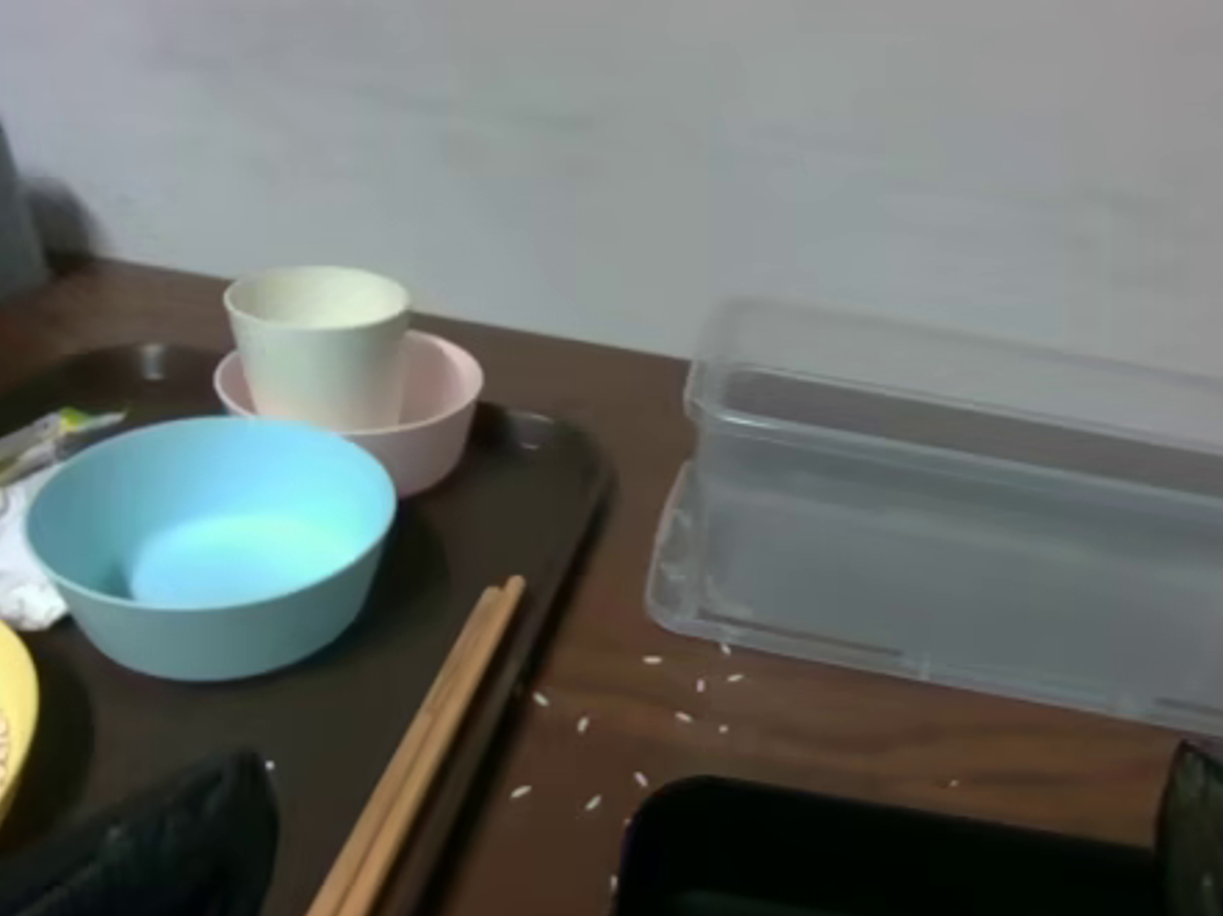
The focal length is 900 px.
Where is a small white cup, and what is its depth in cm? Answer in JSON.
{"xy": [311, 303], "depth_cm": 40.8}
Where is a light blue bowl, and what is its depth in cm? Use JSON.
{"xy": [206, 527], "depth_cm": 35.9}
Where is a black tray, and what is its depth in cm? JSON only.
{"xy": [502, 521], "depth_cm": 41.9}
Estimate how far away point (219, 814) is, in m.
0.09
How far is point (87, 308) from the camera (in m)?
0.56
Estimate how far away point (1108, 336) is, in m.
0.58
